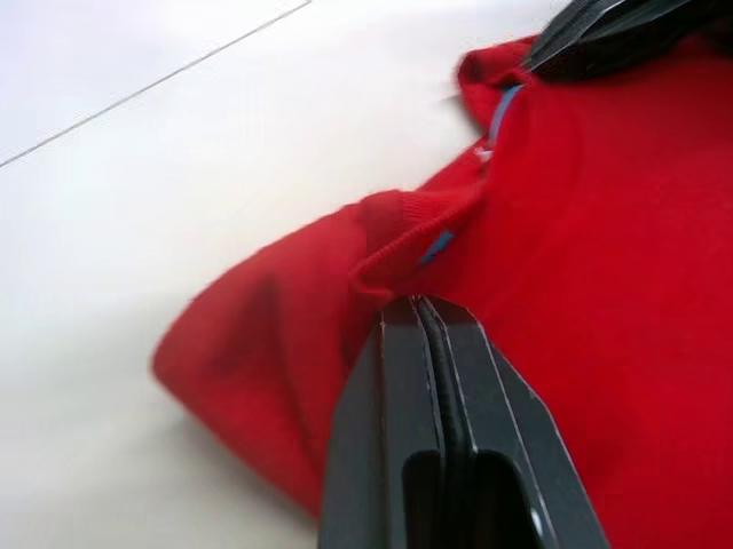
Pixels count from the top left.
Camera distance of point <58, 146>?
A) 0.18 m
B) 0.34 m
A
Camera distance of point <291, 470>?
A) 0.05 m
B) 0.08 m
C) 0.03 m
B
Camera distance of point <430, 334>?
A) 0.04 m
B) 0.02 m
C) 0.01 m
D) 0.07 m
D
Camera distance of point <220, 392>?
A) 0.05 m
B) 0.08 m
C) 0.15 m
D) 0.03 m
B
Camera distance of point <380, 357>?
A) 0.04 m
B) 0.11 m
C) 0.18 m
D) 0.07 m
D
Camera distance of point <669, 342>?
A) 0.05 m
B) 0.09 m
B
Looking at this photo, what's the depth of point <288, 28>?
A) 0.36 m
B) 0.53 m
C) 0.78 m
D) 0.24 m
D
Between point <288, 28> and point <380, 357>, how far is it?
A) 0.23 m
B) 0.15 m
A
